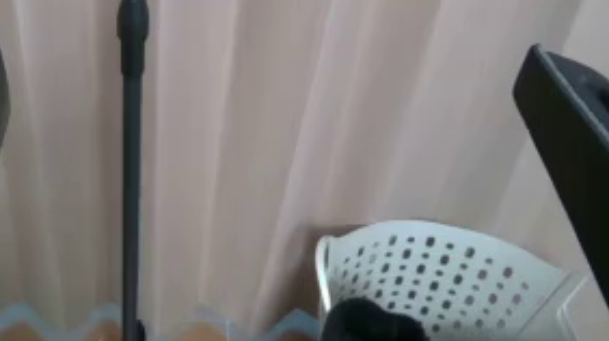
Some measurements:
Input: I need the actual distance from point (210,294) to point (249,193), not the on-screen one. Report lengths in feet.
Output: 1.0
Input: the depth at point (102,255)? Report lengths in feet.
Output: 4.3
Input: Which sits further from the lens, point (210,294) or point (31,158)?
Output: point (210,294)
Input: How far does the camera sit from point (199,115)? Report lengths in feet.
Output: 3.6
Input: From the camera's point of view, is point (249,193) more than 2 feet away? Yes or no?
Output: yes
